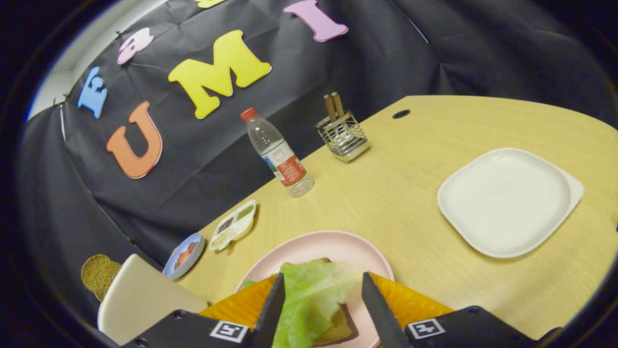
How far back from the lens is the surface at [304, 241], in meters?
The depth is 0.262 meters.
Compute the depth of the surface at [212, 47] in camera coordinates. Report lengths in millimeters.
That's 620 millimeters.
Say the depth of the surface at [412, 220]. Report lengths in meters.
0.220 meters.
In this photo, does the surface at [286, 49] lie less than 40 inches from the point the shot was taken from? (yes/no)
Yes.
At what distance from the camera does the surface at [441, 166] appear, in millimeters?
270 millimeters.
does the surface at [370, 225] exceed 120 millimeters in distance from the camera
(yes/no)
Yes.
